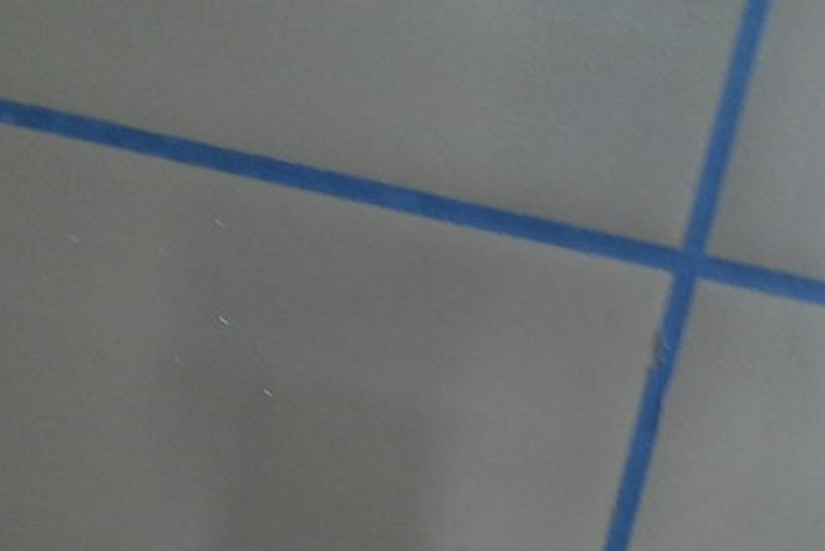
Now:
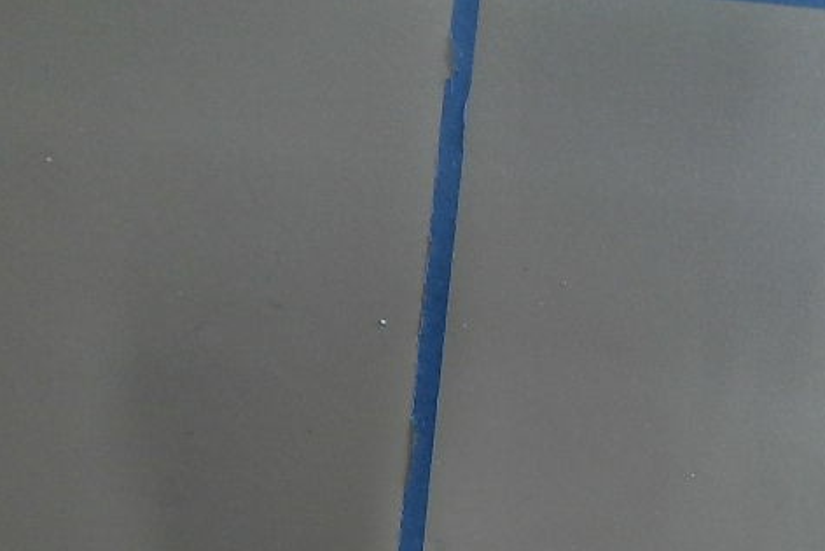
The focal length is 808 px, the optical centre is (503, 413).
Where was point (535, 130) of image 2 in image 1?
[725, 423]
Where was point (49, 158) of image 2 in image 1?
[274, 394]
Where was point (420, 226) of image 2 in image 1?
[607, 496]
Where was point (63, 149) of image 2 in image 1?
[288, 387]
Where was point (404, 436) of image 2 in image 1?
out of view
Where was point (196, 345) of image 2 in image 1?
out of view
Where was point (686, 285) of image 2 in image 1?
out of view
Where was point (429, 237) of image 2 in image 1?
[614, 506]
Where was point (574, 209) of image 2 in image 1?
[752, 498]
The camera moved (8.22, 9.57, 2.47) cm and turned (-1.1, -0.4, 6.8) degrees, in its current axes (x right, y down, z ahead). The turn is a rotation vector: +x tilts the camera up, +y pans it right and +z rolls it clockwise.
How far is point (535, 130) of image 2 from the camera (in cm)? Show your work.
Match in image 1: (725, 423)
Lens distortion: small
Without the rotation = (725, 423) rotated by (1.1, 0.4, -6.8) degrees = (730, 381)
Disparity in y = 381 − 130 = 251 px
Pixels from centre = 381 − 413 = -32 px
Depth = (focal length × move down − pixels from centre × move ahead) / disparity = (808 × 9.57 − (-32) × 2.47) / 251 = (7732.56 − (-79.04)) / 251 = 7811.6 / 251 = 31.1 cm
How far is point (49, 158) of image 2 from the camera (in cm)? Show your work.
Match in image 1: (274, 394)
Lens distortion: small
Without the rotation = (274, 394) rotated by (1.1, 0.4, -6.8) degrees = (278, 405)
Disparity in y = 405 − 158 = 247 px
Pixels from centre = 405 − 413 = -8 px
Depth = (focal length × move down − pixels from centre × move ahead) / disparity = (808 × 9.57 − (-8) × 2.47) / 247 = (7732.56 − (-19.76)) / 247 = 7752.32 / 247 = 31.4 cm
